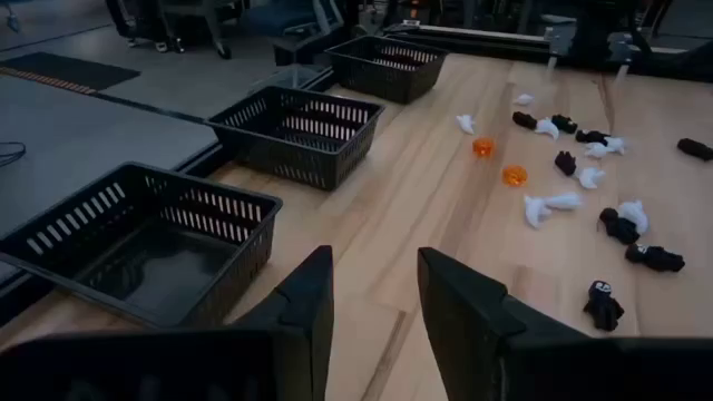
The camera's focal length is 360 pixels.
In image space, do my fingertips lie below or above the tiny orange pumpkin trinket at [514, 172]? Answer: The fingertips appear below the tiny orange pumpkin trinket at [514, 172] in the photo.
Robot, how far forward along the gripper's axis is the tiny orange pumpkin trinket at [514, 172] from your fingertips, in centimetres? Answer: 25.6 cm more.
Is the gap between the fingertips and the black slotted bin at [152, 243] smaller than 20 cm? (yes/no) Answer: no
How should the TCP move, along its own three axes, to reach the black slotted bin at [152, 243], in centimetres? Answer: In the end effector's own frame, reaching the black slotted bin at [152, 243] takes a move of 18.4 cm left, 7.8 cm down and 17.4 cm forward.
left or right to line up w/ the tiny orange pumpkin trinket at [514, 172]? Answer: Right, as far as I can tell.
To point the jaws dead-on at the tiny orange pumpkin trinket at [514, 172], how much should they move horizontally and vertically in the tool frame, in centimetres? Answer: The gripper should go 14.5 cm right and 3.8 cm down.
